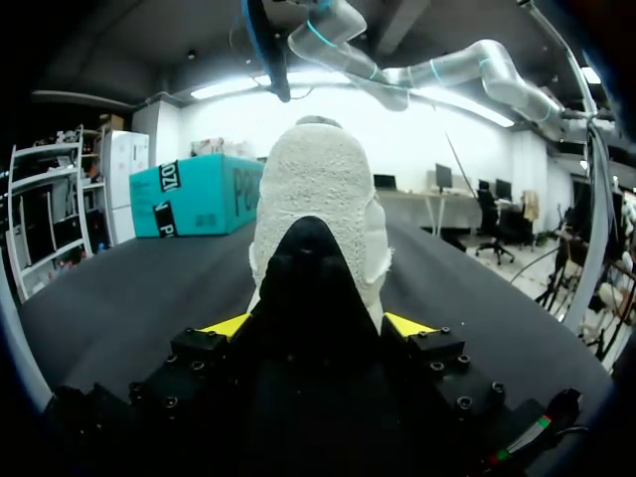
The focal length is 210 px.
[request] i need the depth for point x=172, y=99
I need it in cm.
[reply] 234.9 cm
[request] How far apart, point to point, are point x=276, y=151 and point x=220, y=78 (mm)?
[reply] 3549 mm
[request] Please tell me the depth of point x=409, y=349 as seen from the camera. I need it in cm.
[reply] 6.9 cm
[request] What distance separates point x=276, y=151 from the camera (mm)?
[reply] 93 mm
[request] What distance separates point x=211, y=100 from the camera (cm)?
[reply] 271.9 cm
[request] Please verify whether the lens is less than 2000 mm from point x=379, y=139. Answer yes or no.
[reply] No
